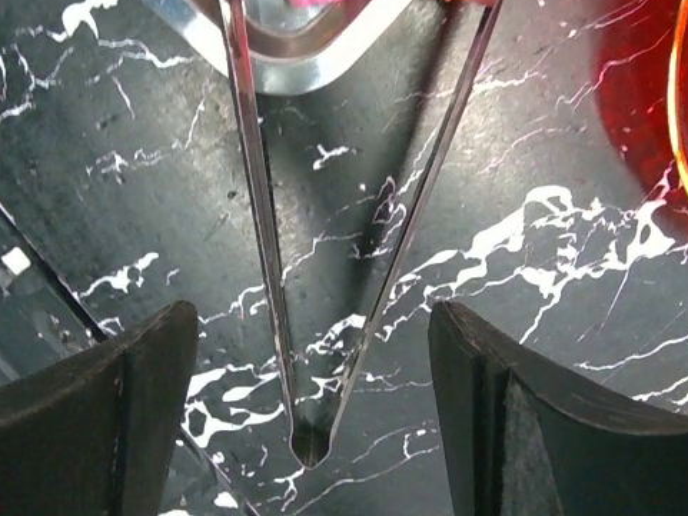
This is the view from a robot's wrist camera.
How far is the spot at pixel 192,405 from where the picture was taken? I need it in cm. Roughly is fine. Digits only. 28
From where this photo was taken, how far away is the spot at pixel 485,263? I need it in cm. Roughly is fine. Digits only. 25
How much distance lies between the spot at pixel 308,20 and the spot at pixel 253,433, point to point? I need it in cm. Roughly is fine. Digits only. 20
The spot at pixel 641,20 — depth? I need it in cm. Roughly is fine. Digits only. 21
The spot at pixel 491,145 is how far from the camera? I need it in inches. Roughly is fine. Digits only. 9
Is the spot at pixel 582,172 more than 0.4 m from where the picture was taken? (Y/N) N.
